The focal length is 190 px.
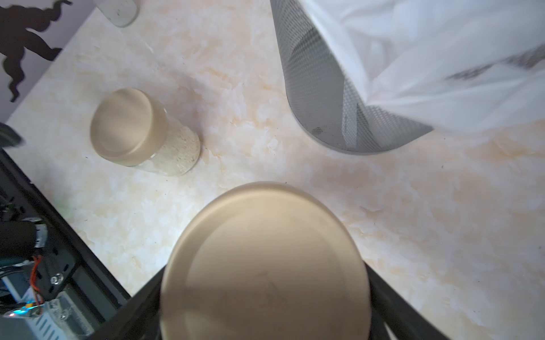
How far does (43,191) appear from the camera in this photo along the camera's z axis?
350 millimetres

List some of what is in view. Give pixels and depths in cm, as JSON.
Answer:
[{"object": "lid", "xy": [266, 258], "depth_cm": 7.6}]

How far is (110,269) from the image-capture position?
11.65 inches

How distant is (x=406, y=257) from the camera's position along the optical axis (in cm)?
23.6

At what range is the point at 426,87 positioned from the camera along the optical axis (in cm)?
7.2

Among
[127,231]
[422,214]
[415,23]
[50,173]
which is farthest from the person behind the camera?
[50,173]

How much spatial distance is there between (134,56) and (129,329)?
1.527 ft

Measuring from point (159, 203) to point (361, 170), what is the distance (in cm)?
31.2

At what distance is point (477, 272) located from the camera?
8.72 inches

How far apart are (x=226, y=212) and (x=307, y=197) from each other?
0.109 ft

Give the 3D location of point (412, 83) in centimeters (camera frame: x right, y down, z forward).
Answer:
(5.5, -2.8, 7.1)

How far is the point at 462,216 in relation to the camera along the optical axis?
9.28 inches

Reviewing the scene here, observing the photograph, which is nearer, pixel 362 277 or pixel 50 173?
pixel 362 277

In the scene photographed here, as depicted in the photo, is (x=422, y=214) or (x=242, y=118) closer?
(x=422, y=214)

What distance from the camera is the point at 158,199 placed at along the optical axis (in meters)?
0.308

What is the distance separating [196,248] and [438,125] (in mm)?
121

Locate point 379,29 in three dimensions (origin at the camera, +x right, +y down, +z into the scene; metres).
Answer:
(0.041, -0.045, 0.068)

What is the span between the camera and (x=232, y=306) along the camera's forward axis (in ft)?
0.243
